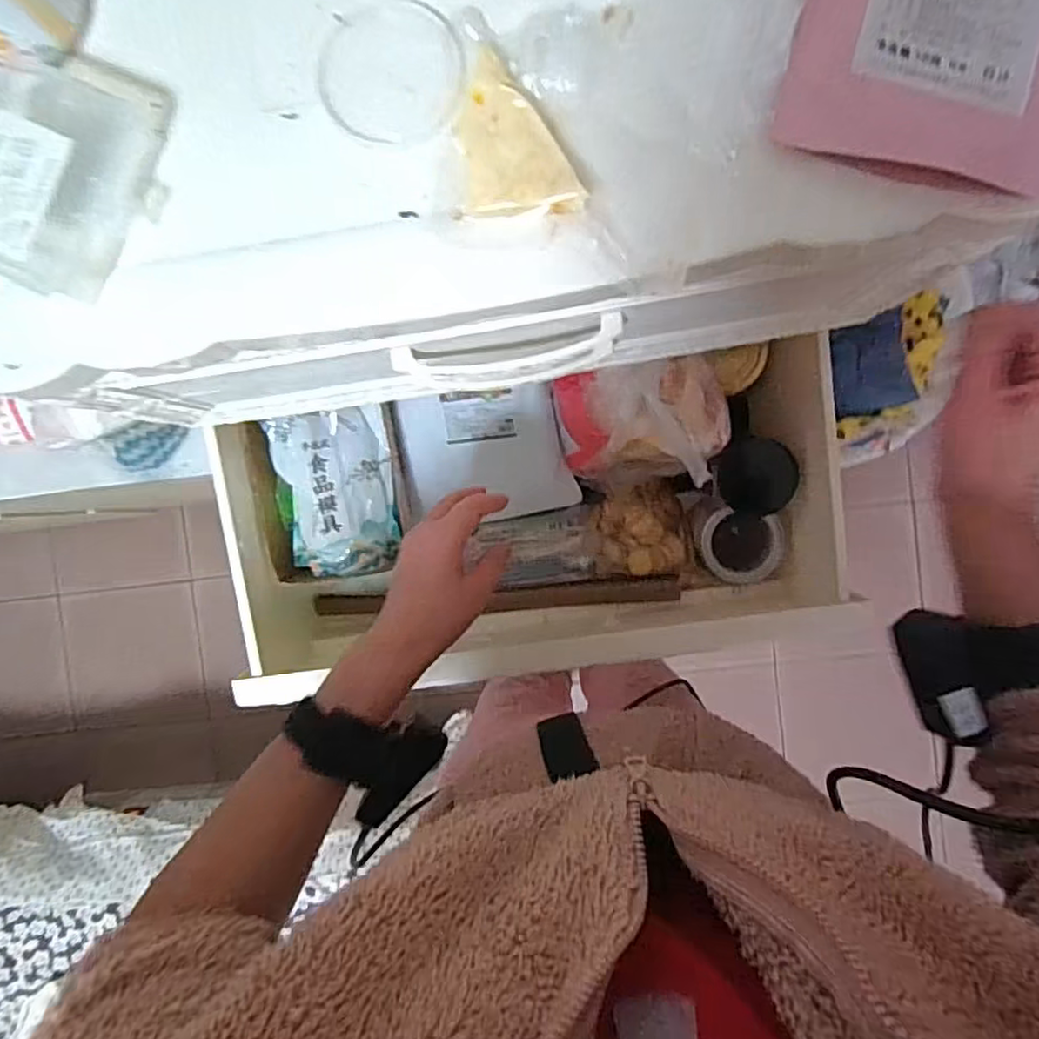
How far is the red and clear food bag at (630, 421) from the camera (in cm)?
60.0
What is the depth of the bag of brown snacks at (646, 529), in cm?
68.7
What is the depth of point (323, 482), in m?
0.587
